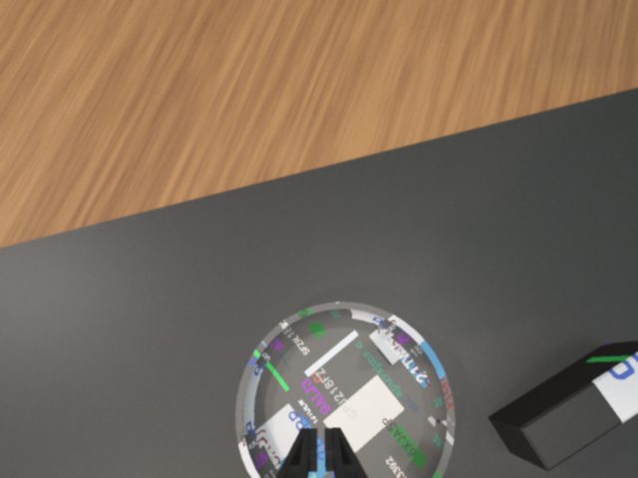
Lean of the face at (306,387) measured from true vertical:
90°
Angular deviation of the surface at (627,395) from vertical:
90°
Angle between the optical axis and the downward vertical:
17°
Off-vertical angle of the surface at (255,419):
41°
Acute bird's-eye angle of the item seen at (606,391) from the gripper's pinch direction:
29°
